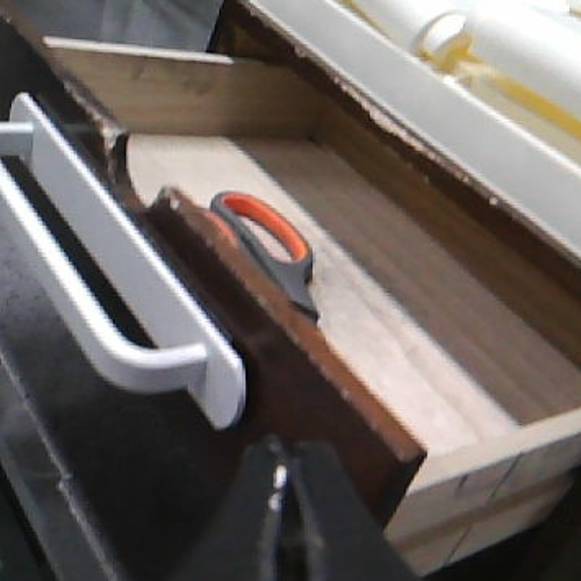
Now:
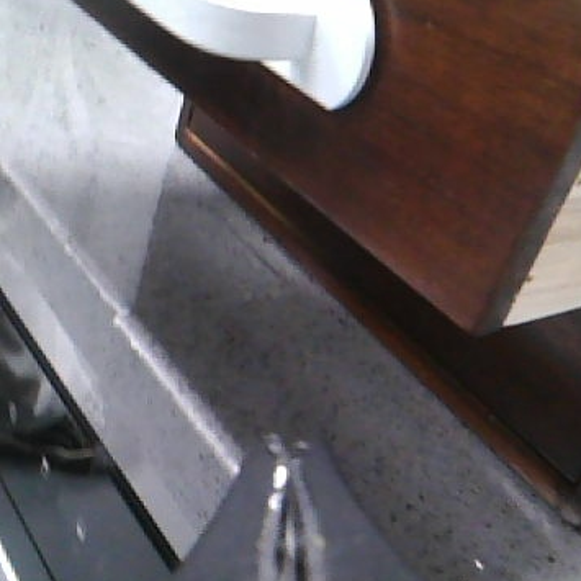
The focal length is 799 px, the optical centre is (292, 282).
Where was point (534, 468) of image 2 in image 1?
out of view
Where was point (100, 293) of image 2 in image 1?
[49, 454]
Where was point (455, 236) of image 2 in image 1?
hidden
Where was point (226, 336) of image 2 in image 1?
[157, 498]
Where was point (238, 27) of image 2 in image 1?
[142, 375]
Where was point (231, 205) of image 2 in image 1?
hidden
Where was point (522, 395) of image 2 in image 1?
hidden
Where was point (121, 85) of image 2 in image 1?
hidden
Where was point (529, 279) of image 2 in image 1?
out of view
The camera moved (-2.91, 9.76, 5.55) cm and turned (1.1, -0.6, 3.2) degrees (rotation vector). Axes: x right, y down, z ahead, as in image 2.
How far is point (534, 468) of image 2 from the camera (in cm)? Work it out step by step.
In image 1: out of view, so can't triangulate
Depth by eye ~ 32.1 cm
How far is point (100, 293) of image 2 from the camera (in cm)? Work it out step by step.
In image 1: (49, 454)
Lens distortion: small
With the camera's turn undone = (49, 454) rotated by (-1.1, 0.6, -3.2) degrees = (67, 483)
Disparity in y = 483 - 293 = 190 px
Pixels from centre = 483 - 282 = 201 px
Depth = (focal length * move down - pixels from centre * move ahead) / disparity = (799 * 9.76 - 201 * 5.55) / 190 = (7798.24 - 1115.55) / 190 = 6682.69 / 190 = 35.2 cm
